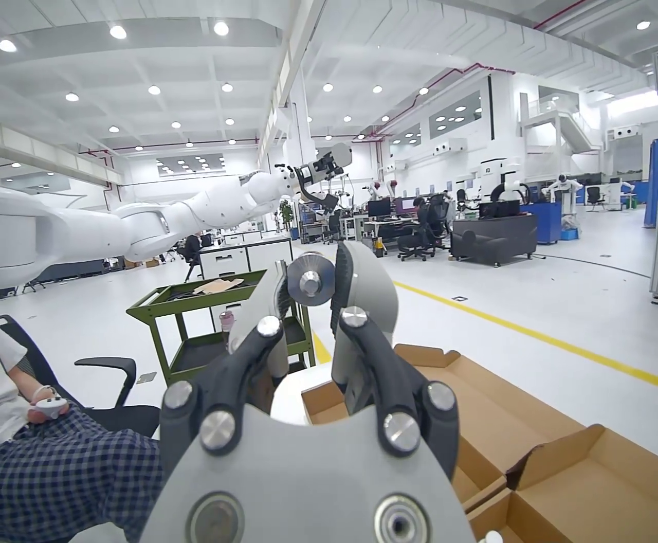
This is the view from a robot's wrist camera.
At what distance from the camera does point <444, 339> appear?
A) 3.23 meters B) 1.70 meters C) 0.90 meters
B
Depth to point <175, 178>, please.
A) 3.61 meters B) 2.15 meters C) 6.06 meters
C
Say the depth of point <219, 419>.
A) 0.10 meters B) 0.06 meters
B
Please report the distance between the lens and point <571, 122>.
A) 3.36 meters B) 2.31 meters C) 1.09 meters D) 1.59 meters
A
